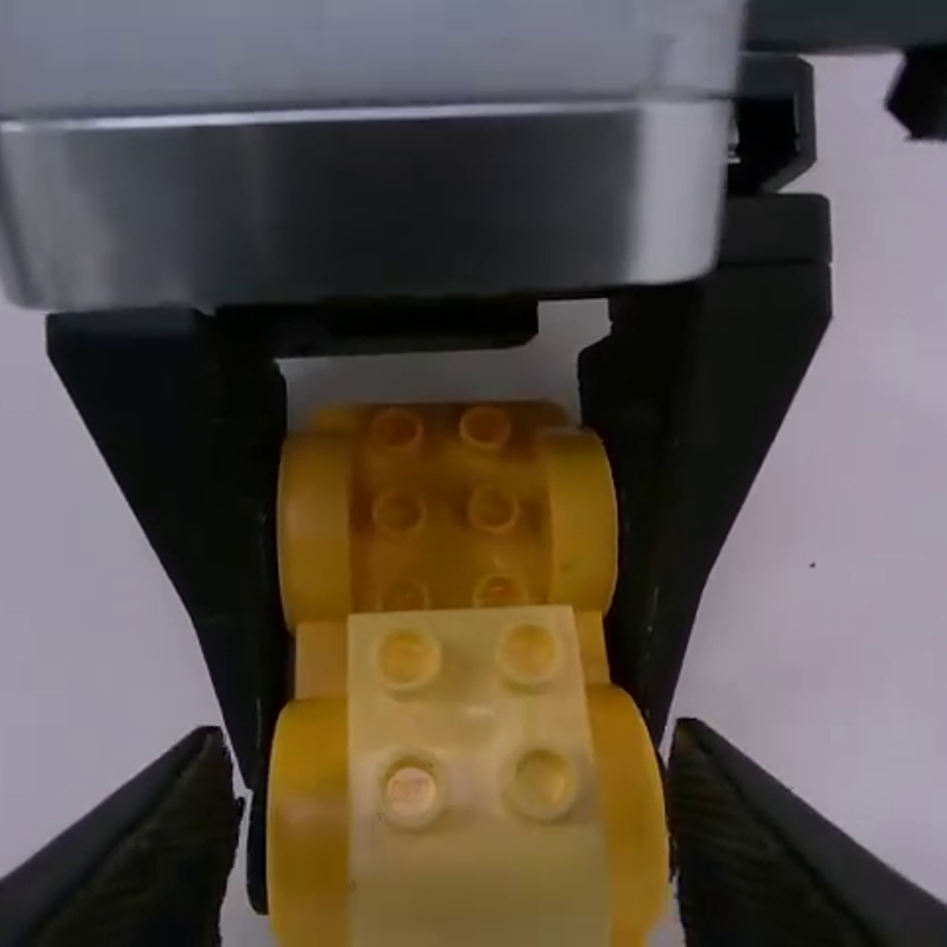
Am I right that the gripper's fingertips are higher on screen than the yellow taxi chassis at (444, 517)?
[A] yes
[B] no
[B] no
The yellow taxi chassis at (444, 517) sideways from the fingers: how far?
left: 0.001 m
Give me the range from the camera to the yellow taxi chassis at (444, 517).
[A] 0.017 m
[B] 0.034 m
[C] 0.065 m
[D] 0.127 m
[D] 0.127 m
